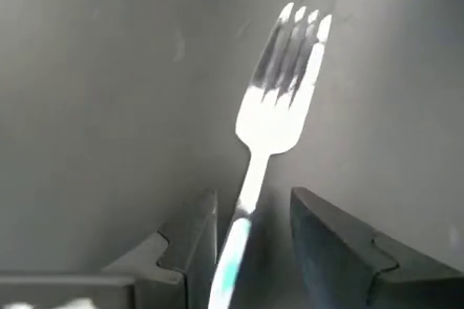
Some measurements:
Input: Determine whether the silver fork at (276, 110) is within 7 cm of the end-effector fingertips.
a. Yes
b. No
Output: a. Yes
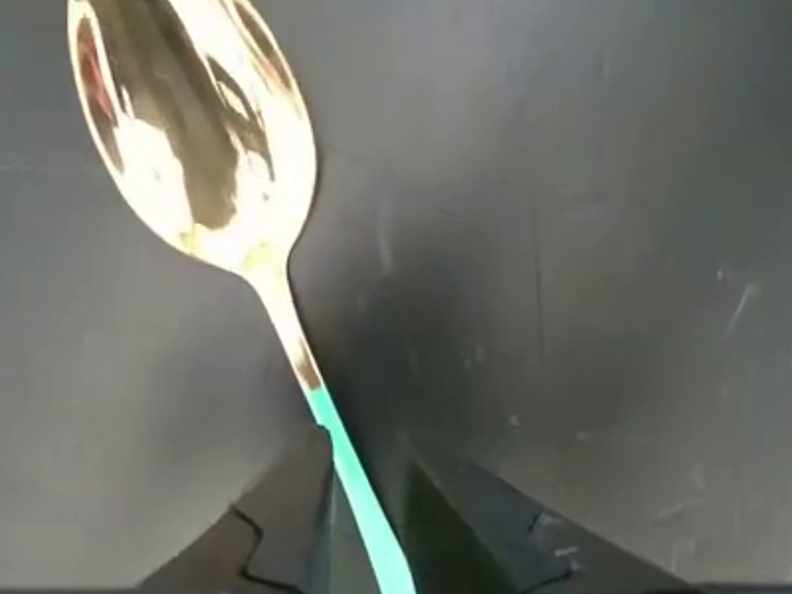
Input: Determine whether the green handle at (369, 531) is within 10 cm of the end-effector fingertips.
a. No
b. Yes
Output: b. Yes
